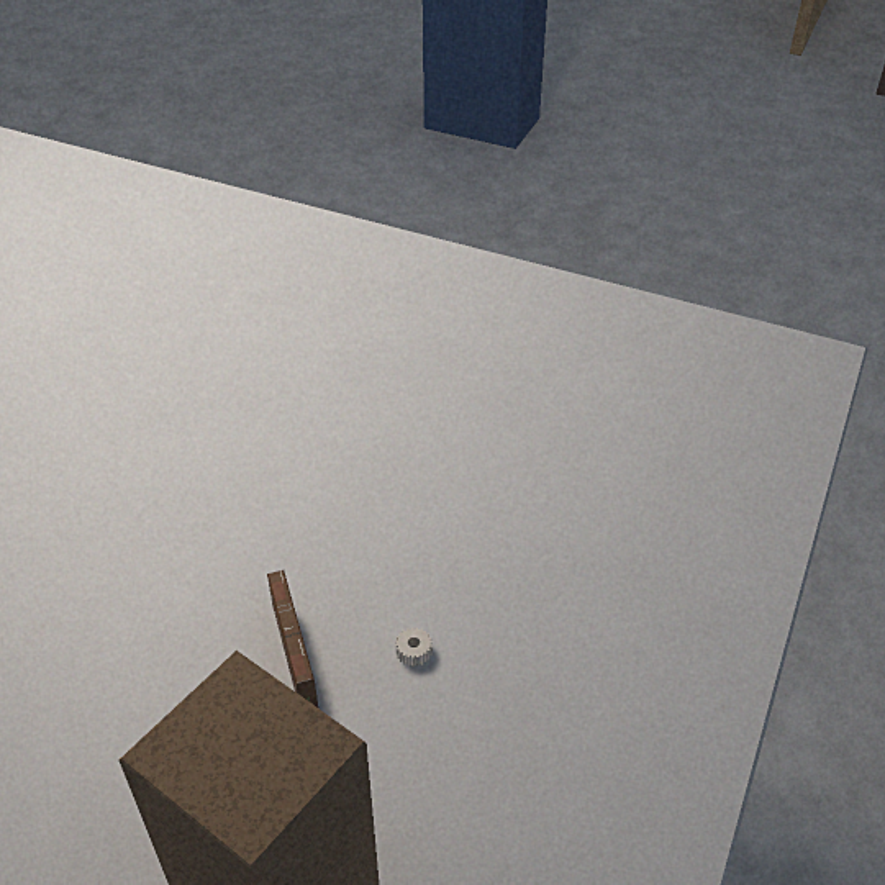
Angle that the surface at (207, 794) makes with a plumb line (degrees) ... 90
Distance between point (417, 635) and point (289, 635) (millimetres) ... 73
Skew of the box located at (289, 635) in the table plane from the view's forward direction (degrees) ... 18
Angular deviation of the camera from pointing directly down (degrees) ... 45
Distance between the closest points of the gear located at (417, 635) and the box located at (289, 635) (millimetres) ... 49
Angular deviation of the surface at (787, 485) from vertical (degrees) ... 90
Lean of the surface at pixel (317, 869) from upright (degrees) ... 0
